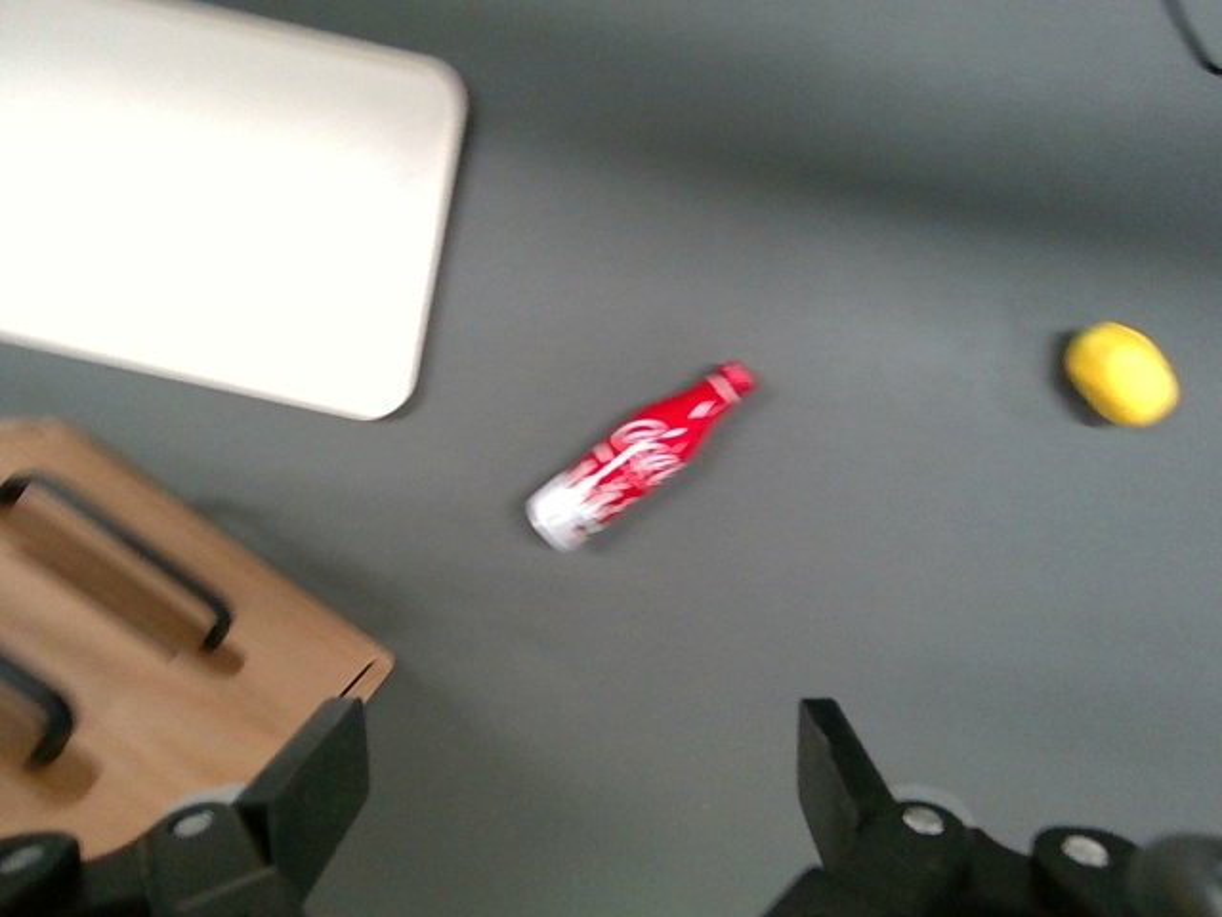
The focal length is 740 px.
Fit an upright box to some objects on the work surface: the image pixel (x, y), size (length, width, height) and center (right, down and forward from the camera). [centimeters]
- yellow lemon: [1116, 367]; [7.7, 5.3, 5.8]; [35.7, -6.1, 52.4] cm
- red coca-cola bottle: [657, 440]; [19.1, 5.1, 4.4]; [2.4, -0.7, 55.3] cm

